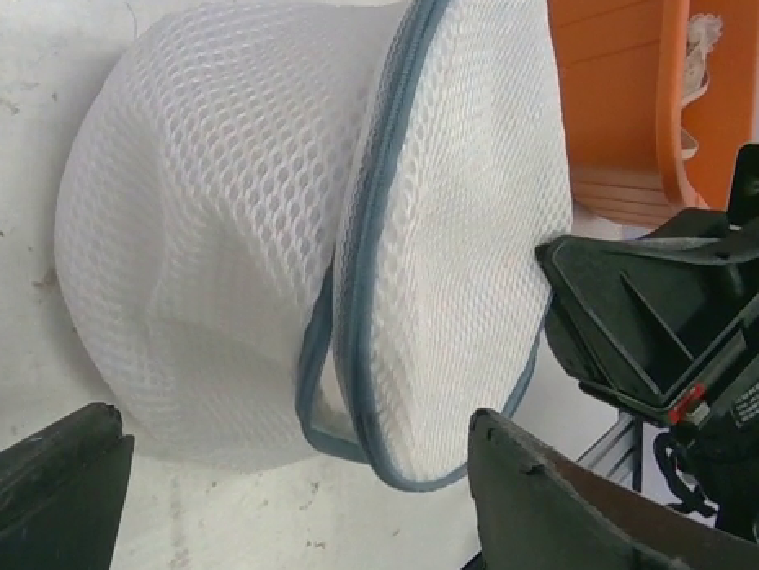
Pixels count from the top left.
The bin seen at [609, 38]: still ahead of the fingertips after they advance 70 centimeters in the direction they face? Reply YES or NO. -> NO
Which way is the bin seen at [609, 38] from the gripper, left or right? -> right
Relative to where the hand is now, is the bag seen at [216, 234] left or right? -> left
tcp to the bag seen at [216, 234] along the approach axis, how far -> 4.0 centimeters
